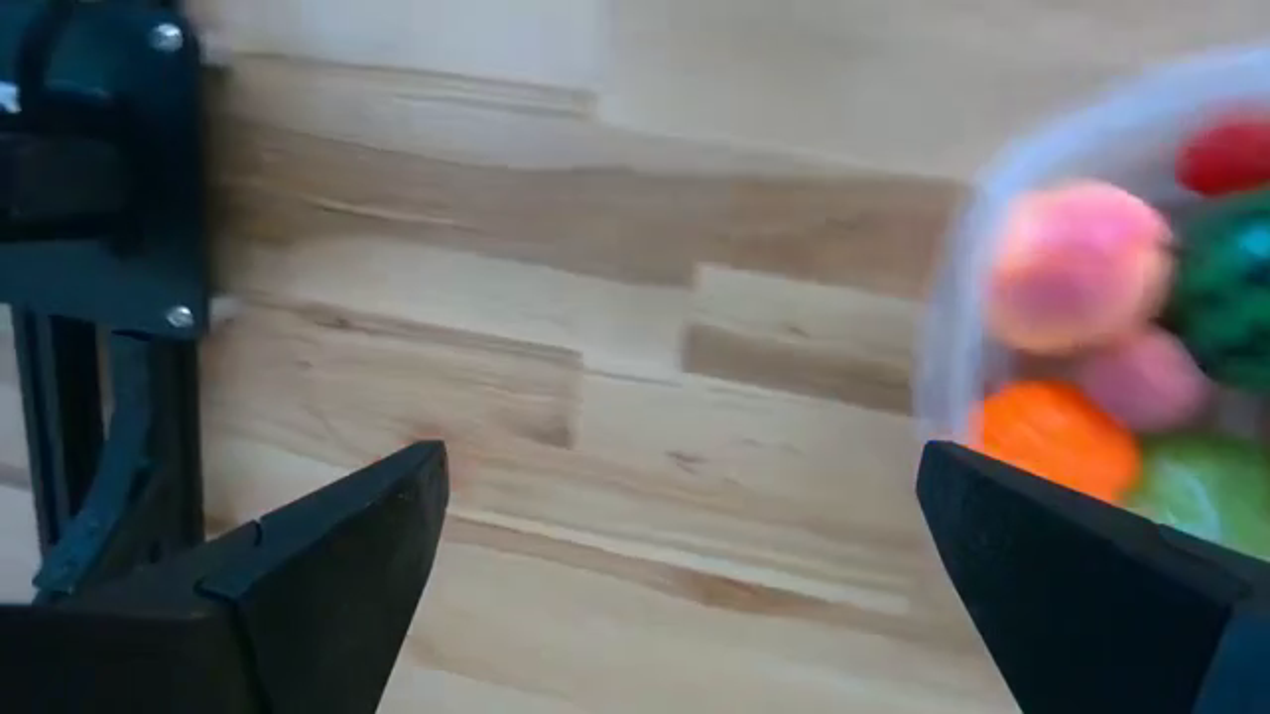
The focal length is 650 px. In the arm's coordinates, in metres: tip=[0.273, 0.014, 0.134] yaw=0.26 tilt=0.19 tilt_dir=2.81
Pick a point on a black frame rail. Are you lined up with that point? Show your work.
Black frame rail: at (100, 179)
Where the gripper would land: (727, 322)
Offset right in the picture ≈ -0.229 m
Offset up in the picture ≈ 0.056 m
Picture right, in the arm's axes = (cos(yaw), sin(yaw)) = (cos(0.26), sin(0.26)) = (0.966, 0.257)
Picture up, in the arm's axes = (-sin(yaw), cos(yaw)) = (-0.257, 0.966)
Move = offset right · picture right + offset up · picture up = -0.229 · (0.966, 0.257) + 0.056 · (-0.257, 0.966) = (-0.236, -0.005) m
Goal = tip + move = (0.273, 0.014) + (-0.236, -0.005) = (0.037, 0.009) m
Length of the move = √((-0.236)² + (-0.005)²) = 0.236 m
Lined up (within 0.02 m)? 0.236 ≥ 0.02, so no
